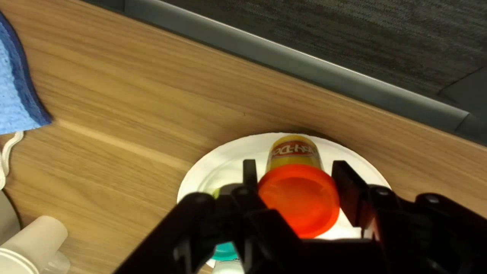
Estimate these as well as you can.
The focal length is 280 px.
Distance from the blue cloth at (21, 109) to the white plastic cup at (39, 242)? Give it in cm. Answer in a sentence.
The segment joining the white plastic cup at (39, 242) and the blue cloth at (21, 109) has a length of 17.9 centimetres.
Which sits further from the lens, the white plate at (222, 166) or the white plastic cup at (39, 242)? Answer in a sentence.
Of the two, the white plastic cup at (39, 242) and the white plate at (222, 166), the farther is the white plastic cup.
